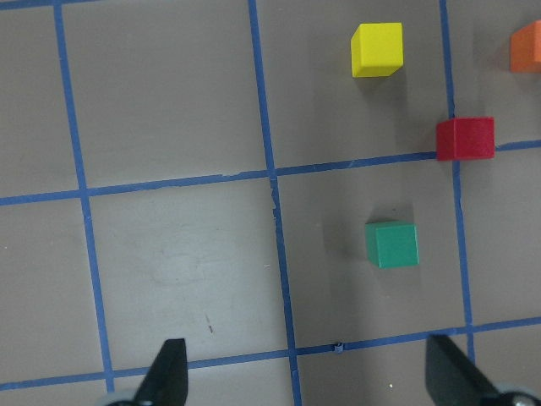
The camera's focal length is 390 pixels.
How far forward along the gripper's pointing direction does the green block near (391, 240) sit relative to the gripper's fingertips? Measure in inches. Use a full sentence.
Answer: The axial distance from the jaws to the green block near (391, 240) is 11.9 in.
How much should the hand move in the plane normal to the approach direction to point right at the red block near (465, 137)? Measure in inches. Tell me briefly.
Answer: Go 8.3 in right and 4.0 in up.
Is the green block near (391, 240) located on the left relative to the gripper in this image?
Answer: No.
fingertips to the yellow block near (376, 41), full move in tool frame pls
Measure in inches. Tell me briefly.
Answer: Go 4.1 in right, 8.2 in up and 12.4 in forward.
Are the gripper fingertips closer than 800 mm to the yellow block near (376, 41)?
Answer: Yes.
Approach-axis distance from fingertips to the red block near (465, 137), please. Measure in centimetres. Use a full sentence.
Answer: For the fingertips to be even with the red block near (465, 137), the arm must advance 31.5 cm.
